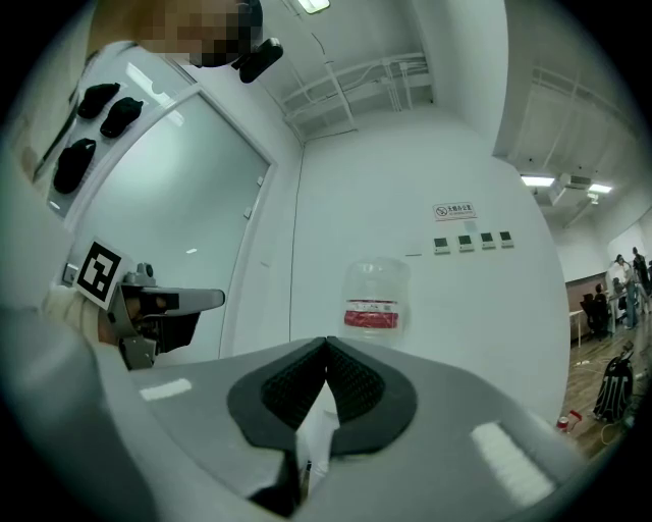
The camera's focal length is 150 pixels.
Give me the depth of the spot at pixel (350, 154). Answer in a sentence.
That's 1.268 m.

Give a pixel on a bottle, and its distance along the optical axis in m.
(373, 302), 0.536 m

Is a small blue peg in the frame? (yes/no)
no

